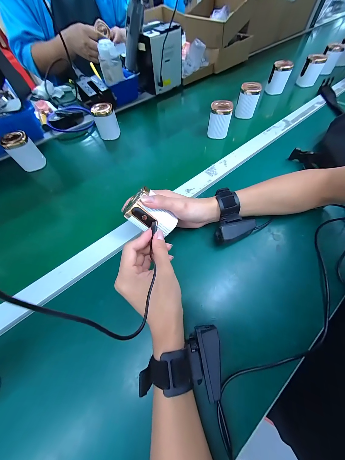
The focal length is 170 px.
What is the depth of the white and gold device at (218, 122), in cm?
44.7
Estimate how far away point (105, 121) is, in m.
0.442
